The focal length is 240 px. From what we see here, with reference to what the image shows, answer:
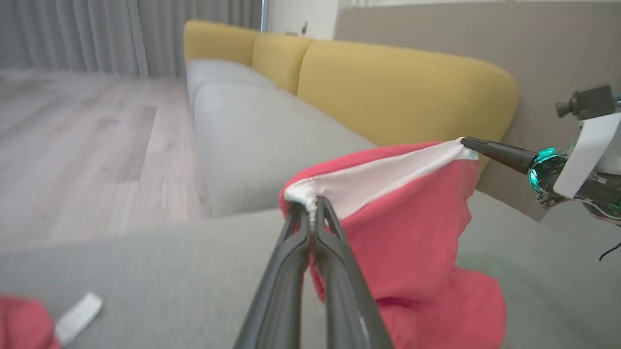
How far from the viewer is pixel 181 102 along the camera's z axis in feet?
6.764

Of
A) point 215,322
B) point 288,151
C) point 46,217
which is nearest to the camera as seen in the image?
point 215,322

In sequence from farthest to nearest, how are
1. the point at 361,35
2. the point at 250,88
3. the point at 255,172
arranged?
the point at 361,35 → the point at 250,88 → the point at 255,172

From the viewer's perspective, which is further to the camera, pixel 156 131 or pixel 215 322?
pixel 156 131

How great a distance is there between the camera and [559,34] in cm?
66.5

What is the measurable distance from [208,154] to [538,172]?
774 mm

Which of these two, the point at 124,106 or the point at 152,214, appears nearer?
the point at 152,214

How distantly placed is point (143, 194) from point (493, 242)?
45.37 inches

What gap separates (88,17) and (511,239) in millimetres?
3762

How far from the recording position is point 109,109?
1.659m

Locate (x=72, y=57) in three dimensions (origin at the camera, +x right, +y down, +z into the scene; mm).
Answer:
(-2578, -1382, 2405)

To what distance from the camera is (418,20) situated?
108.5 cm

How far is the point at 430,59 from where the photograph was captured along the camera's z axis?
0.767m

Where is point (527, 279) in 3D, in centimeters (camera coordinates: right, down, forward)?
(32.3, 14.2, 33.9)

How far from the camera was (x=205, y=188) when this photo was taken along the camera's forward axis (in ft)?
3.518

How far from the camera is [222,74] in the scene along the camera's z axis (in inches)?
61.77

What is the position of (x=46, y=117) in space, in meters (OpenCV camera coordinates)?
(-1.640, -0.421, 1.382)

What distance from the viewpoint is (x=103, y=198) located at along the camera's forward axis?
89.8cm

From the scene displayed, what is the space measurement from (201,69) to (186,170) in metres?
0.996

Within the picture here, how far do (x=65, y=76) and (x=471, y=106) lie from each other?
11.063 ft

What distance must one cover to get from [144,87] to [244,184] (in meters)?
2.520

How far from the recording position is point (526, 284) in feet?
1.083

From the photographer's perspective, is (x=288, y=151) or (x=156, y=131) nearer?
(x=288, y=151)
